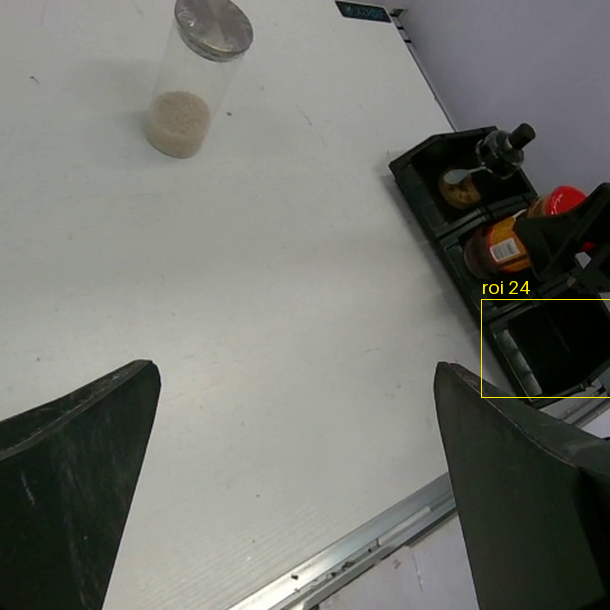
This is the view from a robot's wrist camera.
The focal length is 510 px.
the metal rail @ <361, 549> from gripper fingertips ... 0.391 m
